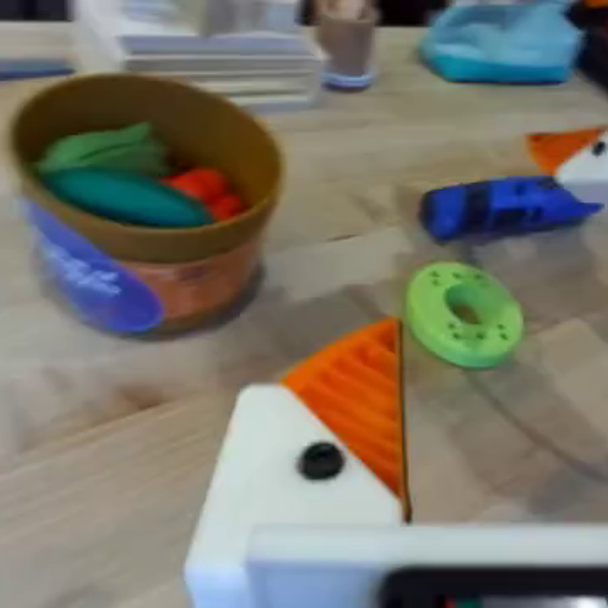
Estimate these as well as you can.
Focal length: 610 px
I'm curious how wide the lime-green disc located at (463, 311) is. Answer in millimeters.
87

